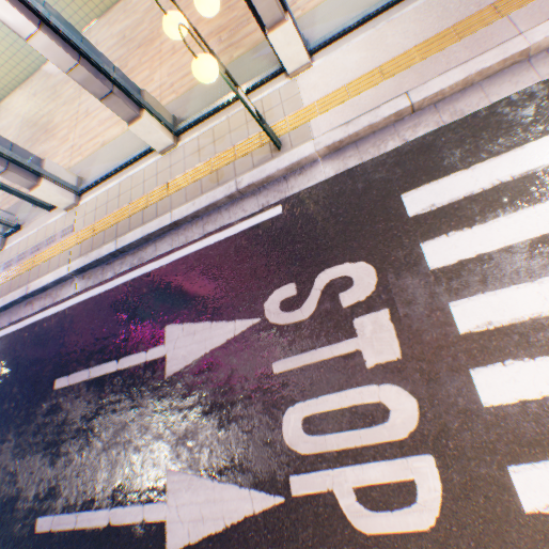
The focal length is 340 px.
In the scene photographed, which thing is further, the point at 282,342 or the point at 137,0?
the point at 137,0

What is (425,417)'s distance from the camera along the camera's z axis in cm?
344

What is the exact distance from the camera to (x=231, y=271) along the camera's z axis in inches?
206

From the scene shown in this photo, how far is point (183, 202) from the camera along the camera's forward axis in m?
5.98

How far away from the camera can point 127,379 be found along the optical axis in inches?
220

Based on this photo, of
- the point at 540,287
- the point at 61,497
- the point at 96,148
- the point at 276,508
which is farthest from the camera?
the point at 96,148

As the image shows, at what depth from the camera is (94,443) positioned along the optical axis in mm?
5505

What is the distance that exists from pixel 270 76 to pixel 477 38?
3.12 metres

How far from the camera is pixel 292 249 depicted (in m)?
4.83

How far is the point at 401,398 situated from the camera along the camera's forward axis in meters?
3.60

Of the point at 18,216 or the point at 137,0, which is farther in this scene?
the point at 137,0

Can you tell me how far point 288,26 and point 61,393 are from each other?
7.16 metres

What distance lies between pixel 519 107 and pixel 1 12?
6506 millimetres

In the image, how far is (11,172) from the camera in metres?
6.66

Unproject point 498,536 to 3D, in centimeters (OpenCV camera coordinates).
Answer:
(190, 221, 293)

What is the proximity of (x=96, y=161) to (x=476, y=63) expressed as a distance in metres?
7.68

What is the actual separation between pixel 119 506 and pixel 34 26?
21.7 feet

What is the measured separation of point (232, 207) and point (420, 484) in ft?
14.5

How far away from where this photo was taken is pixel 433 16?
4627 millimetres

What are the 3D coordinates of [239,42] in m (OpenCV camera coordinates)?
(-0.69, -4.67, 6.72)

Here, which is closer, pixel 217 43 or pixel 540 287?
pixel 540 287

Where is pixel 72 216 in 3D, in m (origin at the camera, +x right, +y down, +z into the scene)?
(-4.52, -1.31, 7.69)

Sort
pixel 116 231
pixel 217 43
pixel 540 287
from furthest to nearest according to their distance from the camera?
pixel 217 43
pixel 116 231
pixel 540 287
